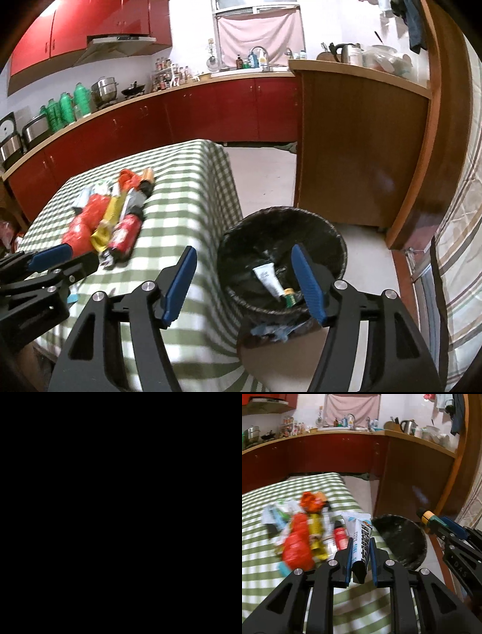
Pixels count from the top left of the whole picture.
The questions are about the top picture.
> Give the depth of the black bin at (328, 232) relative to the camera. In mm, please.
Approximately 317mm
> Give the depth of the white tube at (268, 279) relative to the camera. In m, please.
Approximately 0.323m
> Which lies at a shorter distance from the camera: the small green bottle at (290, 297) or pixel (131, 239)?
Pixel (131, 239)
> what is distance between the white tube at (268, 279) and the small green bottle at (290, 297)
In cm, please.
Approximately 5.5cm
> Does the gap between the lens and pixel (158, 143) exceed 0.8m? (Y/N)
Y
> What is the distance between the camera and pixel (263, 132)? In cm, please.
Approximately 174.2cm
